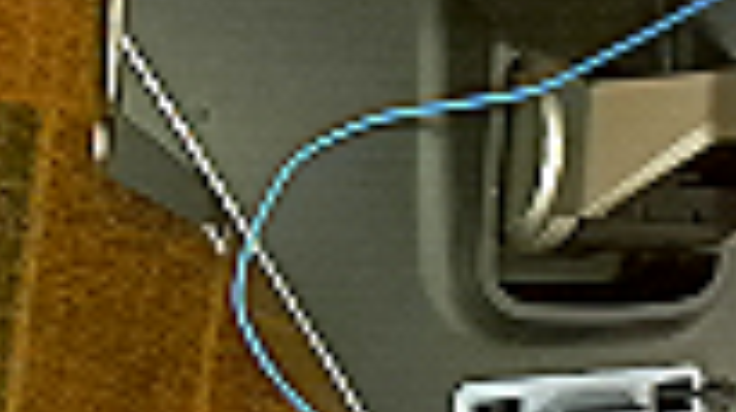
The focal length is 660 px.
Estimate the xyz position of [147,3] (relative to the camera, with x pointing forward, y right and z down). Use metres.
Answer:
(0.403, -0.126, -0.117)

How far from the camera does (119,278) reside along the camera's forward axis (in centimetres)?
69.8

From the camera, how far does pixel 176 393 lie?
28.38 inches

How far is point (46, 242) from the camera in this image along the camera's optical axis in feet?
2.232

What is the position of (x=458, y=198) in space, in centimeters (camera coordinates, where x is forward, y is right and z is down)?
(42.0, 5.9, -0.5)

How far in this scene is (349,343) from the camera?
41.8 centimetres

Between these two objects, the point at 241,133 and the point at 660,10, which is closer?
the point at 241,133

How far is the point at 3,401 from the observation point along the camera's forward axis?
683mm

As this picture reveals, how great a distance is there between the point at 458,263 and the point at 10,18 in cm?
50.0

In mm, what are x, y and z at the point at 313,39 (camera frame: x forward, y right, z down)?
(423, -33, -104)

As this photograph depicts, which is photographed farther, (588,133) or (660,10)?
(660,10)

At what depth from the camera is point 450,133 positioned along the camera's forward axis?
42.0cm

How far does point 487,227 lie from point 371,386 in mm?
128

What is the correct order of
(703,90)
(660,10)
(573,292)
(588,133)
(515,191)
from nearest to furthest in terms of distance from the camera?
(703,90) < (588,133) < (515,191) < (573,292) < (660,10)

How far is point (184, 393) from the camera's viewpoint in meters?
0.723

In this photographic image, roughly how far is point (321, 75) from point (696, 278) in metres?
0.322

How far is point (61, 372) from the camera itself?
69.3 centimetres

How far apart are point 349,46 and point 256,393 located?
0.458 m

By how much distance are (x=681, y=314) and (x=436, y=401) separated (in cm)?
21.7

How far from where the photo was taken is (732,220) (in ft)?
0.948

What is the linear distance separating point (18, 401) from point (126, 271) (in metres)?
0.164

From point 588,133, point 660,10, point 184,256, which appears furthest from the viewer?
point 184,256

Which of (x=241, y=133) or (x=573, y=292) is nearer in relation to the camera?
(x=241, y=133)
